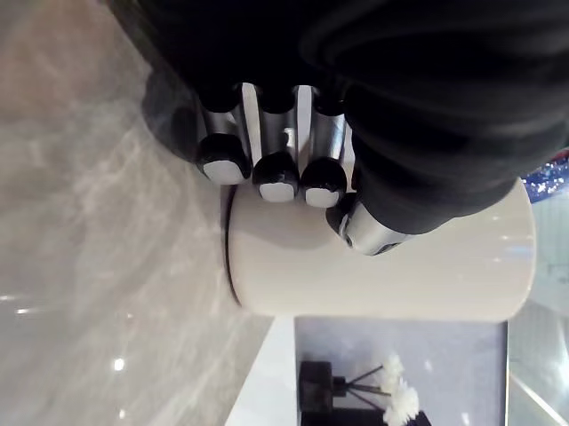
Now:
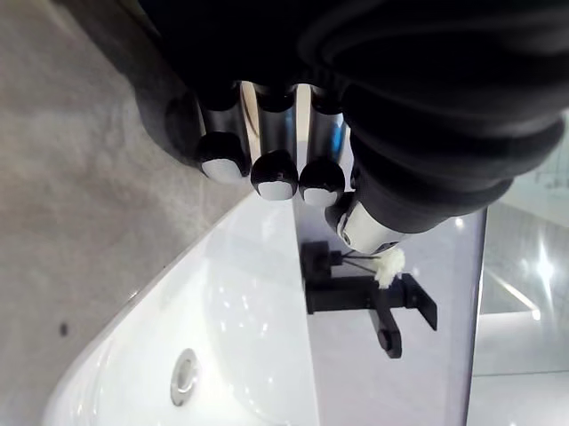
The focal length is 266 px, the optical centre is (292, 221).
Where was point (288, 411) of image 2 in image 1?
out of view
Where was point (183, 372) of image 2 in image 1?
out of view
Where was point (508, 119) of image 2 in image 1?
on the gripper
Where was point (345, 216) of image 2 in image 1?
on the gripper
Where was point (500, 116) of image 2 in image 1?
on the gripper
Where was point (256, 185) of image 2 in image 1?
on the gripper
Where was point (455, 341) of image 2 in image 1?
out of view
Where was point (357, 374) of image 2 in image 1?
out of view
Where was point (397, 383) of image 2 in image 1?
out of view
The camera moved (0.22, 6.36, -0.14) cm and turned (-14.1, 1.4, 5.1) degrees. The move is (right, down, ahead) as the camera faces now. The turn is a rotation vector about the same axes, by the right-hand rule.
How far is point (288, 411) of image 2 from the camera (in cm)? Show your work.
In image 1: out of view, so can't triangulate
Depth ≈ 40.2 cm
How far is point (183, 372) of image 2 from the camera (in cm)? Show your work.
In image 1: out of view, so can't triangulate
Depth ≈ 29.2 cm
